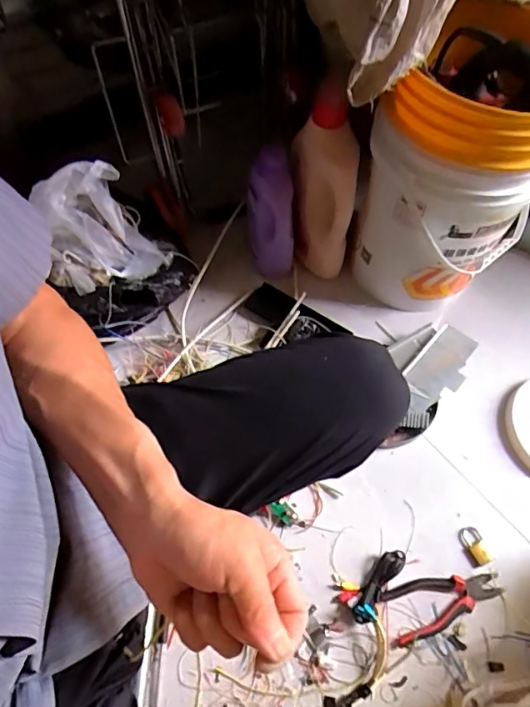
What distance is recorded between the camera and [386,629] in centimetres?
73.2

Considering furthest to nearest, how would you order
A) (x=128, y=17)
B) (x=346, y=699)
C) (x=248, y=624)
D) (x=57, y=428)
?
(x=128, y=17) → (x=346, y=699) → (x=57, y=428) → (x=248, y=624)

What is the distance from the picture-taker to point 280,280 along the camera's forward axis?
3.348ft

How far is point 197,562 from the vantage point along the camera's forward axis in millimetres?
297

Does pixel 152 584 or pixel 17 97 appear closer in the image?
pixel 152 584

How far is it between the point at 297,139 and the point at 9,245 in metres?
0.669

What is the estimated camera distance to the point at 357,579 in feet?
2.518

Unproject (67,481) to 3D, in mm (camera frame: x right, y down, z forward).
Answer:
(-164, 106, 406)

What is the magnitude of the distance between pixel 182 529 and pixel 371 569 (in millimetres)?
572

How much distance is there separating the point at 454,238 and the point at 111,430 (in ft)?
2.306

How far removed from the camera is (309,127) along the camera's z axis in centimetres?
86.2

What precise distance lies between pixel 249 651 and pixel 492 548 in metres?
0.420

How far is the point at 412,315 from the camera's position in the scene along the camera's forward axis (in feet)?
3.327

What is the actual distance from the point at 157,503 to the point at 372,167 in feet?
2.478

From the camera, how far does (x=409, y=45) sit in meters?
0.650

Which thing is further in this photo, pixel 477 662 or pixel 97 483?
pixel 477 662

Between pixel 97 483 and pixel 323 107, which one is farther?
pixel 323 107

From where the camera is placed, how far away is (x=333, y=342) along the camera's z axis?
508 mm

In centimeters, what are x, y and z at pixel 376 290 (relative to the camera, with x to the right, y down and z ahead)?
(23.8, -13.4, 104.5)

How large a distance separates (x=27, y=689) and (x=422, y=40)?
76.0 cm

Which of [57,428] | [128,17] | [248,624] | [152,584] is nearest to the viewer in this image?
[248,624]

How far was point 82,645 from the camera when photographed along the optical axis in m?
0.338

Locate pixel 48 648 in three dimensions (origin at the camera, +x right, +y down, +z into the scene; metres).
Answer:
(-0.147, 0.201, 0.333)
